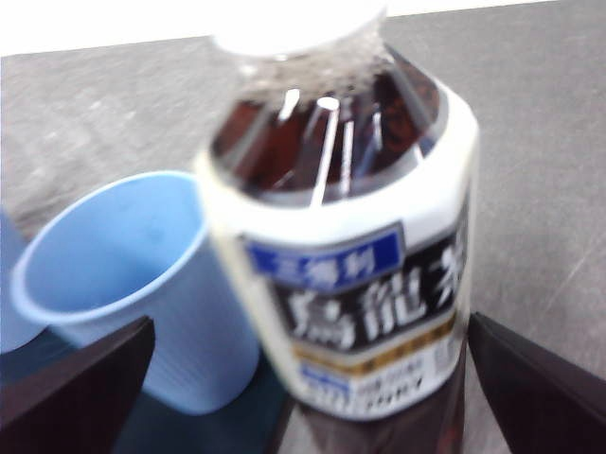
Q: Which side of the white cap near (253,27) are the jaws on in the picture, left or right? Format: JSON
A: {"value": "right"}
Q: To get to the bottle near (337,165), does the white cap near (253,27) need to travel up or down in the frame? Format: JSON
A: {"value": "down"}
